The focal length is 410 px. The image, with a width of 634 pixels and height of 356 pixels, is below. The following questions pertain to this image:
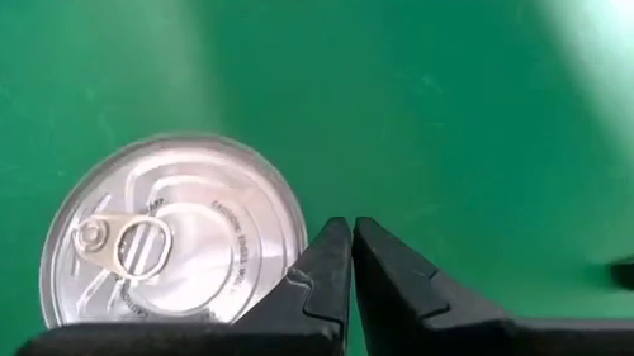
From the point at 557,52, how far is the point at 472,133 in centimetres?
6.4

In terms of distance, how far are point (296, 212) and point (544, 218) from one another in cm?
10.5

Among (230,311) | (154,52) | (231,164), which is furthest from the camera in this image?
(154,52)

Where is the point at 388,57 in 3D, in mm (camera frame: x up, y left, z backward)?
(57, -34, -194)

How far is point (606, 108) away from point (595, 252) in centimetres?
6.9

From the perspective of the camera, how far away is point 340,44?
7.70 inches

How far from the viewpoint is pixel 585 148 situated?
0.18 meters

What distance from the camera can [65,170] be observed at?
0.17 metres

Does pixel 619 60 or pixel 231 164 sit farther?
pixel 619 60

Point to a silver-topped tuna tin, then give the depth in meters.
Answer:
[175, 231], 0.157 meters

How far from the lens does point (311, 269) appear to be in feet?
0.25

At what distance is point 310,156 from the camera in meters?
0.18

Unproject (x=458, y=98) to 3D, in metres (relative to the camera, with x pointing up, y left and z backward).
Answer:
(0.037, -0.065, -0.189)

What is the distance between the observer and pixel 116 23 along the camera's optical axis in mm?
197

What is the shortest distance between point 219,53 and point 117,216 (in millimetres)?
87

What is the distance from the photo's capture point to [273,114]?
18.4 centimetres

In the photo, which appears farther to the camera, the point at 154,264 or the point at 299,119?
the point at 299,119

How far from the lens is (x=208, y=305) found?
15.0 centimetres
